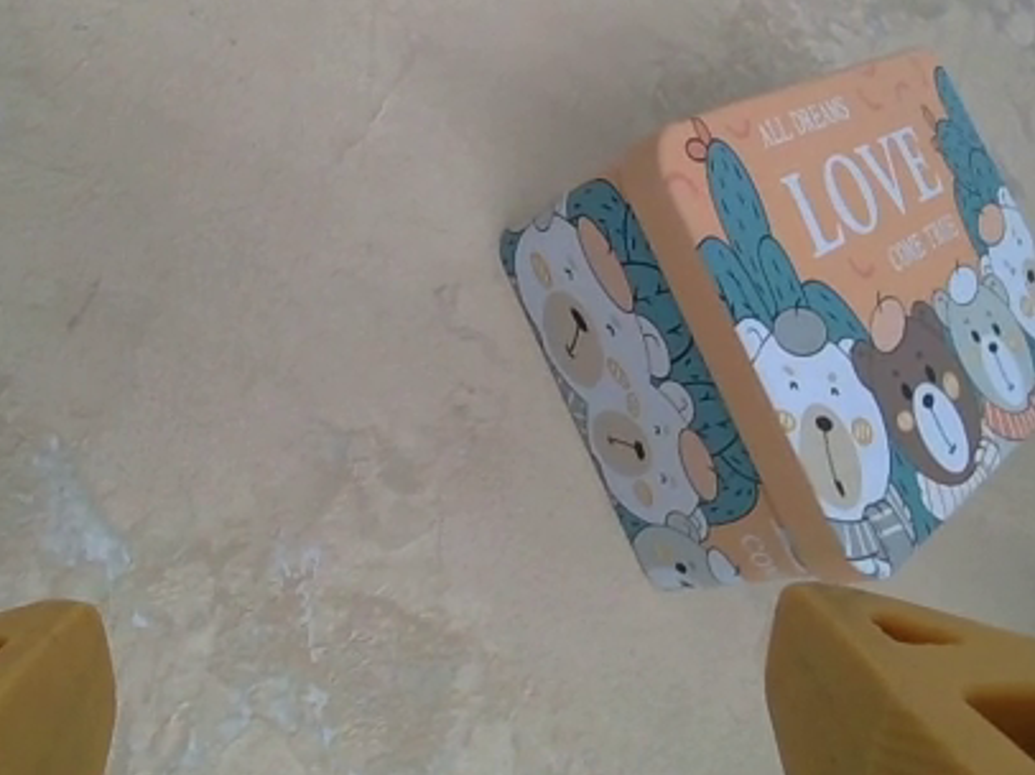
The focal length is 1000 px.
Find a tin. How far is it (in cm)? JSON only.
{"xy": [819, 309], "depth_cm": 27.0}
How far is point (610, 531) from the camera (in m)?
0.301
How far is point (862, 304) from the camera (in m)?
0.283
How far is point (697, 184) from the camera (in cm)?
25.9
